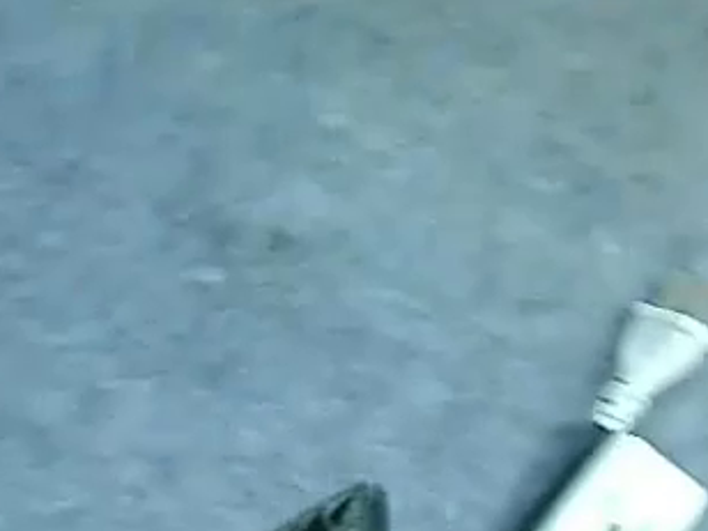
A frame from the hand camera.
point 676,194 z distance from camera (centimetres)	30.4
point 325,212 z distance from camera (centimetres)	30.7
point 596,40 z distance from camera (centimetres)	31.3
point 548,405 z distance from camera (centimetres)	29.4
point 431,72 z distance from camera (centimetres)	31.3
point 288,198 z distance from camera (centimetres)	30.8
